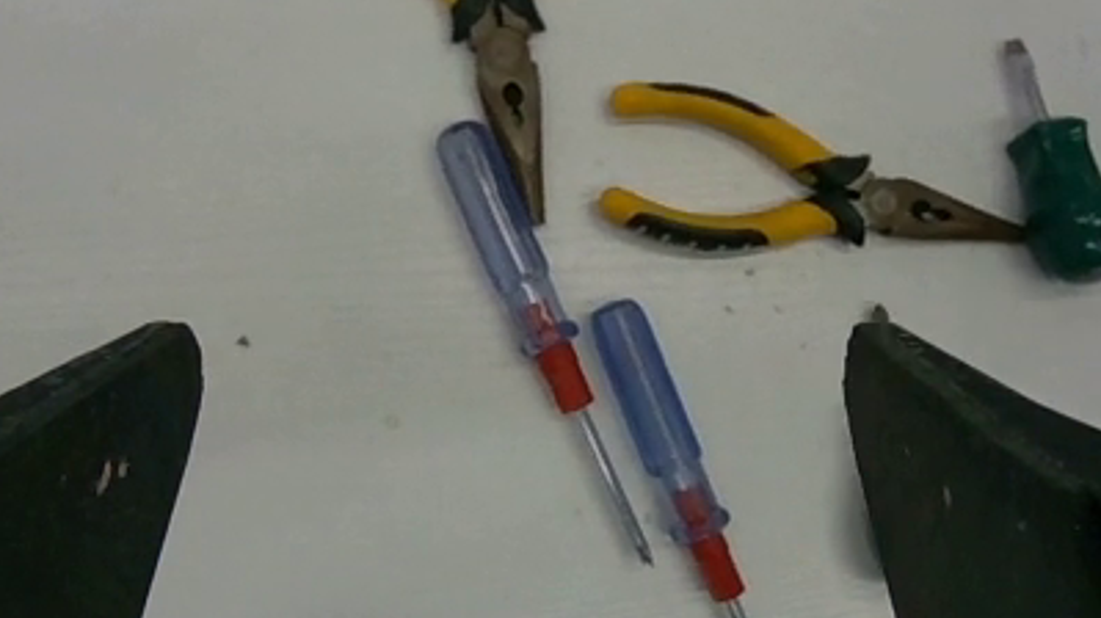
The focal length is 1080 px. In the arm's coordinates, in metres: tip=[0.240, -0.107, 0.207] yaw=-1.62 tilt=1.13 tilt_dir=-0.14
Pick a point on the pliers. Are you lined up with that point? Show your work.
Pliers: at (495, 20)
Spot straight below the gripper: (429, 429)
Offset right in the picture ≈ 0.019 m
Offset up in the picture ≈ 0.138 m
Picture right, in the arm's axes = (cos(yaw), sin(yaw)) = (cos(-1.62), sin(-1.62)) = (-0.049, -0.999)
Picture up, in the arm's axes = (-sin(yaw), cos(yaw)) = (0.999, -0.049)
Move = offset right * picture right + offset up * picture up = 0.019 * (-0.049, -0.999) + 0.138 * (0.999, -0.049) = (0.137, -0.026) m
Target = tip + move = (0.240, -0.107) + (0.137, -0.026) = (0.377, -0.133) m
Length of the move = sqrt(0.137^2 + (-0.026)^2) = 0.139 m
Lined up (within 0.02 m)? 0.139 >= 0.02, so no
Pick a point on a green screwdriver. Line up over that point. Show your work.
Green screwdriver: at (1080, 224)
Spot straight below the gripper: (429, 429)
Offset right in the picture ≈ 0.222 m
Offset up in the picture ≈ 0.069 m
Picture right, in the arm's axes = (cos(yaw), sin(yaw)) = (cos(-1.62), sin(-1.62)) = (-0.049, -0.999)
Picture up, in the arm's axes = (-sin(yaw), cos(yaw)) = (0.999, -0.049)
Move = offset right * picture right + offset up * picture up = 0.222 * (-0.049, -0.999) + 0.069 * (0.999, -0.049) = (0.058, -0.225) m
Target = tip + move = (0.240, -0.107) + (0.058, -0.225) = (0.298, -0.332) m
Length of the move = sqrt(0.058^2 + (-0.225)^2) = 0.232 m
Lined up to begin with (within 0.02 m)? 0.232 >= 0.02, so no
